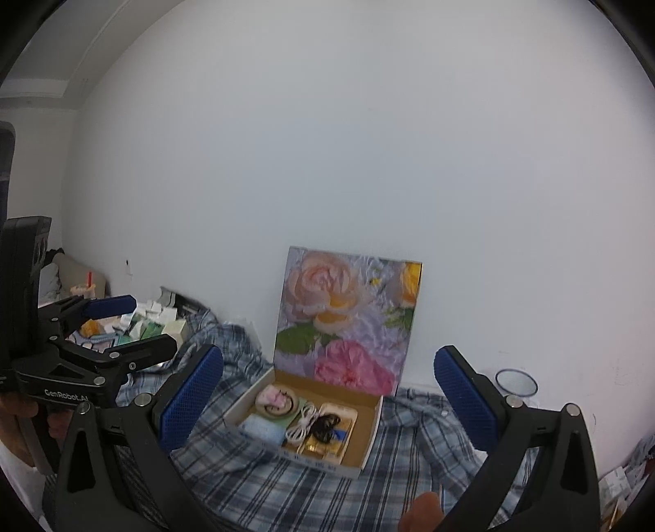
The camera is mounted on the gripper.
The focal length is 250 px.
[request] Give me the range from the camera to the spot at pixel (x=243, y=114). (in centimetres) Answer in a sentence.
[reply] Measured from the camera, the spot at pixel (x=243, y=114) is 60 cm away.
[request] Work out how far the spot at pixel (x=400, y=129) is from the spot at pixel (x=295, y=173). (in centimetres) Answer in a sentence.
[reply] The real-world distance between the spot at pixel (x=400, y=129) and the spot at pixel (x=295, y=173) is approximately 26 cm.
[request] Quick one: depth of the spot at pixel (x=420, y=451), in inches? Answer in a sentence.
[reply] In camera coordinates, the spot at pixel (x=420, y=451) has a depth of 12 in.
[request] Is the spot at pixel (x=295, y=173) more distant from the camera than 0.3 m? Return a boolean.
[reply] true
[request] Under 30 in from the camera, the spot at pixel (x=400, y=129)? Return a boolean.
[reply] true
